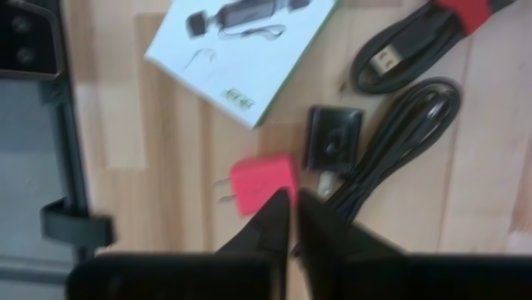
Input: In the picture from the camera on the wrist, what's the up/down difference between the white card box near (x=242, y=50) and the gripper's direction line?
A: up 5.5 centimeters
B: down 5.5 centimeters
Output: A
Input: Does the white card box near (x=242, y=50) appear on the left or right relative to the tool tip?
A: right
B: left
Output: B
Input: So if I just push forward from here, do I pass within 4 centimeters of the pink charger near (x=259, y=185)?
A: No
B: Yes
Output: B
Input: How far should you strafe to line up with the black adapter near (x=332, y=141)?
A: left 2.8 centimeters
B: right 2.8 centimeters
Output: B
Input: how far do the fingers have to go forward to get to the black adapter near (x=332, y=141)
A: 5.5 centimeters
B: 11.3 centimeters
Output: A
